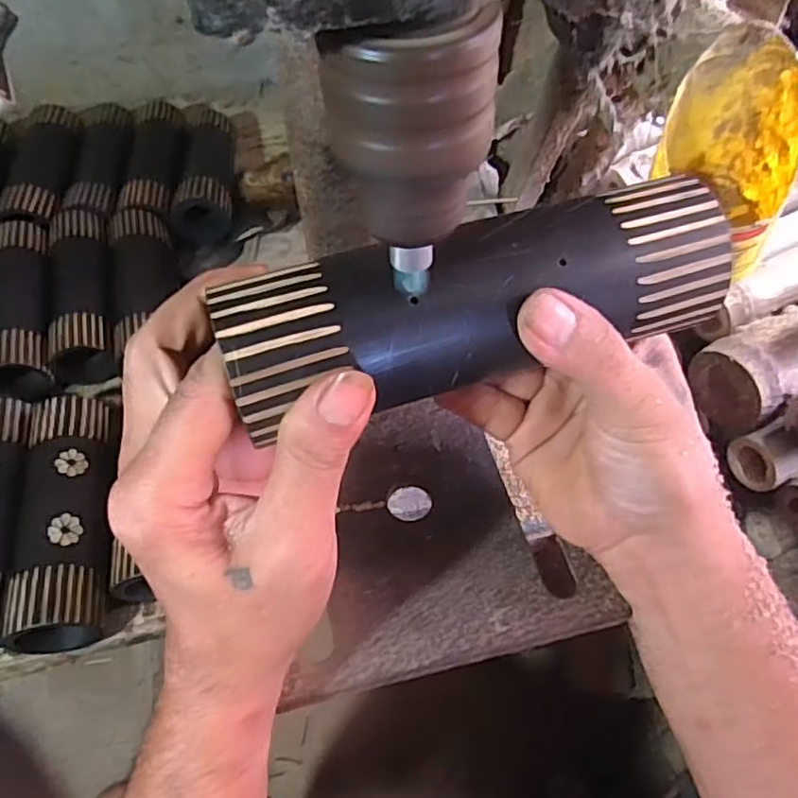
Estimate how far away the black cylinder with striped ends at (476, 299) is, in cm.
21.8
